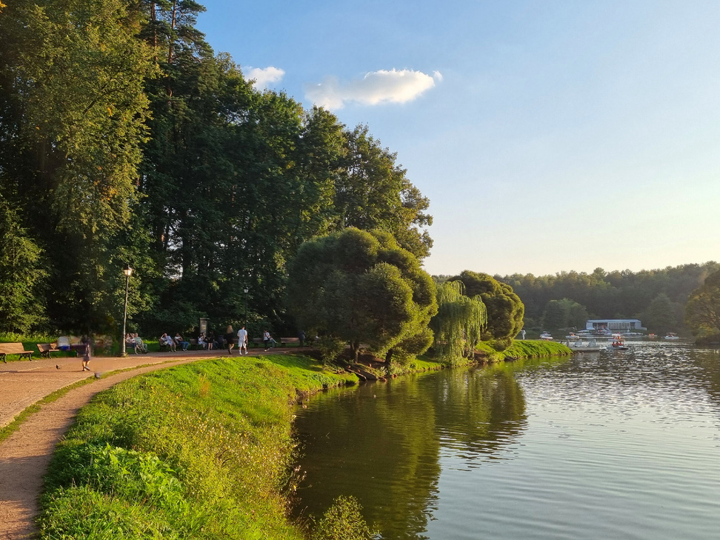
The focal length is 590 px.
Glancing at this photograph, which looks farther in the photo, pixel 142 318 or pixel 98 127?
pixel 142 318

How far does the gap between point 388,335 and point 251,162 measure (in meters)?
20.0

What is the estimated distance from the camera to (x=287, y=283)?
3781 centimetres

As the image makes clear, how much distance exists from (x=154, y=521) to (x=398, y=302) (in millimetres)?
26070

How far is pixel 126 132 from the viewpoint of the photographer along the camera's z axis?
35.1 metres

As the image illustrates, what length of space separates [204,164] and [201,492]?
3866 cm

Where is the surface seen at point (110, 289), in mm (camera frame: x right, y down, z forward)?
(-15040, 1160, 35650)

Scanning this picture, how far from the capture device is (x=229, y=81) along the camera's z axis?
158 ft

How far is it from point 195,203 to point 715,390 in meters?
35.8

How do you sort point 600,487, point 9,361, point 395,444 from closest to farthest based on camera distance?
point 600,487, point 395,444, point 9,361

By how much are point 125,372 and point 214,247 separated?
22.9 meters

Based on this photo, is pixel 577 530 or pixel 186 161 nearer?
pixel 577 530

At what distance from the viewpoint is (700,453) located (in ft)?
59.3

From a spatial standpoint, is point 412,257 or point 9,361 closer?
point 9,361

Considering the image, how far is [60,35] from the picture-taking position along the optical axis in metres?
33.1

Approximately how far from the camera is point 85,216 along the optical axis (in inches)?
1307

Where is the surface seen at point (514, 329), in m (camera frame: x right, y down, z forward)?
(15.57, 5.98, 60.27)

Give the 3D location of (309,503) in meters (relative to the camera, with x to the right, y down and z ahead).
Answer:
(-1.06, 4.87, 12.40)

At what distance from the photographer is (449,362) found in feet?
159

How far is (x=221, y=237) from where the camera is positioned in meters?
45.3

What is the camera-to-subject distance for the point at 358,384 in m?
34.5

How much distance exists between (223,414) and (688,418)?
18770mm

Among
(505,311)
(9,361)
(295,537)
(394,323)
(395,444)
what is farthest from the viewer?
(505,311)
